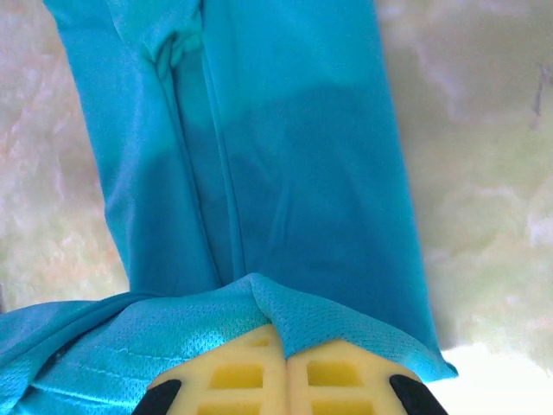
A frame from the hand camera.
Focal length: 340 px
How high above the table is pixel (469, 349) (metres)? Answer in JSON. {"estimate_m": 0.000}
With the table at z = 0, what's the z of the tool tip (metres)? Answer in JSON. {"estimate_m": 0.101}
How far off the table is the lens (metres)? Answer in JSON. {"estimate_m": 0.180}
